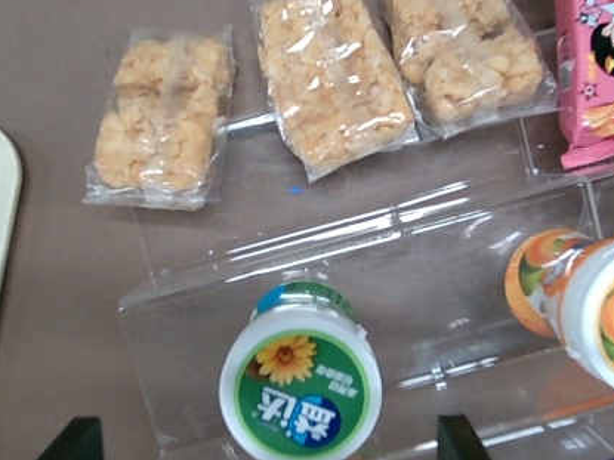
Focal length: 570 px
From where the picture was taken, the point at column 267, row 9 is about 33.2 cm away.
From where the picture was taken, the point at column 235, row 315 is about 36.1 cm away.
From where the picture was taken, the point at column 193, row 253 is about 35.9 cm away.
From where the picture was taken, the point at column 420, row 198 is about 35.5 cm away.
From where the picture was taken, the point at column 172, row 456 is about 34.2 cm away.
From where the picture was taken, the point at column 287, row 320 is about 19.2 cm away.
